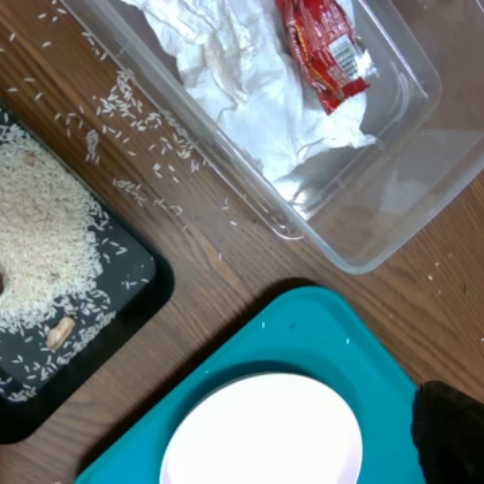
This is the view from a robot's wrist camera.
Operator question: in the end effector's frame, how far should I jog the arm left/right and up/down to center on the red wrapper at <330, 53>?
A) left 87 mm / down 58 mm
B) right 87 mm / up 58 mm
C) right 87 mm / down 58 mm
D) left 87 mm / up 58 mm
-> B)
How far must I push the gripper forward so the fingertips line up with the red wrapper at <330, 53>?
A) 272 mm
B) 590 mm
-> A)
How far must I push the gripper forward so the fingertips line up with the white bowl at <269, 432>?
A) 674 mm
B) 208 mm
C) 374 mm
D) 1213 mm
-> B)
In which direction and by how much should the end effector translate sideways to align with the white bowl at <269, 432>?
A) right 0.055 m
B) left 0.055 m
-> A)
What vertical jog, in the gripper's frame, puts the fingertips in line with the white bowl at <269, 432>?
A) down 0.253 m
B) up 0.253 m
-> A)
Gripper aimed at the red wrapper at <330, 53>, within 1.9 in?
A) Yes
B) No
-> B)
